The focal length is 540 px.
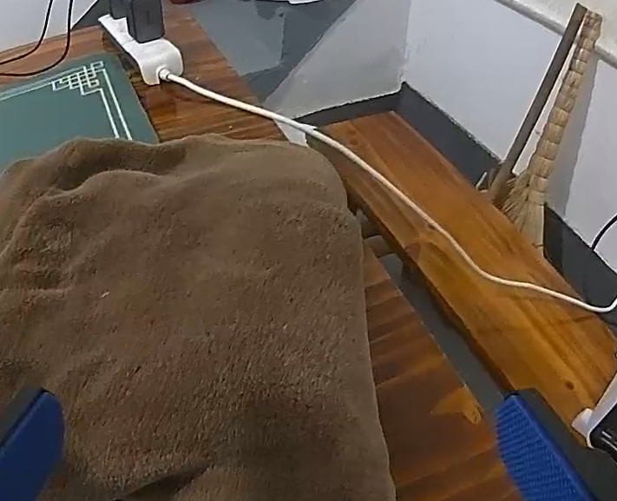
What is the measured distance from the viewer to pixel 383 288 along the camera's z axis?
39.1 cm

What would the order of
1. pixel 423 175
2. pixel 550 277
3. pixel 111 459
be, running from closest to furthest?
pixel 111 459 < pixel 550 277 < pixel 423 175

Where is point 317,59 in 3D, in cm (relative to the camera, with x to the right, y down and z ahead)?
(3.0, -56.6, 151.6)

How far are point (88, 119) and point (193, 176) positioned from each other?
30.6cm

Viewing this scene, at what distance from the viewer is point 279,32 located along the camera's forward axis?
143.4cm

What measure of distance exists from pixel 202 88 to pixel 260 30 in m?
1.054

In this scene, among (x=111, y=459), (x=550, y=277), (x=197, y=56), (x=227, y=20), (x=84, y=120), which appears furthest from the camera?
(x=227, y=20)

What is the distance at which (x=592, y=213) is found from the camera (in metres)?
1.111

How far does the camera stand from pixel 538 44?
110.2 centimetres

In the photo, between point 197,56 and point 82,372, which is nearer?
point 82,372

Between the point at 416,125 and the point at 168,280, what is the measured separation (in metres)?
1.511

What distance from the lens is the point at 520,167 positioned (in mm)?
1118

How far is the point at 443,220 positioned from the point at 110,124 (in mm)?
575

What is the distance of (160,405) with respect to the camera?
20.3cm

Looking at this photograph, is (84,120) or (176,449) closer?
(176,449)

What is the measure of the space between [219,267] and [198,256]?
16 mm

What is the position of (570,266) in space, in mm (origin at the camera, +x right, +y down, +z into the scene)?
(640, 41, 1191)

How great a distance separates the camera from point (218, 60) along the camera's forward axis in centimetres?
67.6

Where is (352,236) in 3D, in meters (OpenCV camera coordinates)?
(0.025, -0.008, 0.295)

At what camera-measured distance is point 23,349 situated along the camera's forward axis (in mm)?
217

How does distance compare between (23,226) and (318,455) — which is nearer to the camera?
(318,455)

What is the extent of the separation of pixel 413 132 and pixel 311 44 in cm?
55.7

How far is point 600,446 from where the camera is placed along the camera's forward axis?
55.5 cm
